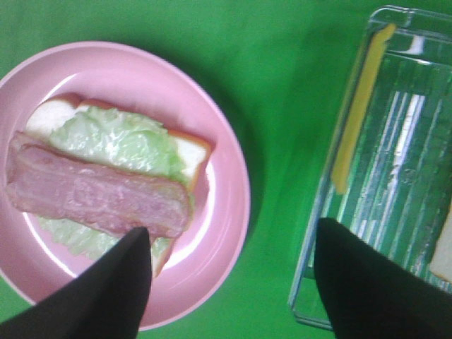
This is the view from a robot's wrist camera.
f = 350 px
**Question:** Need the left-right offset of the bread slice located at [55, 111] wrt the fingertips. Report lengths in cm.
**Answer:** Estimate: 11.7 cm left.

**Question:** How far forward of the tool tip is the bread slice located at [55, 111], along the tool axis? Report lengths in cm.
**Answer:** Close to 14.7 cm.

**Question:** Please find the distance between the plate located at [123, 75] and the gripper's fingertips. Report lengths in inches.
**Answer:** Approximately 7.1 in.

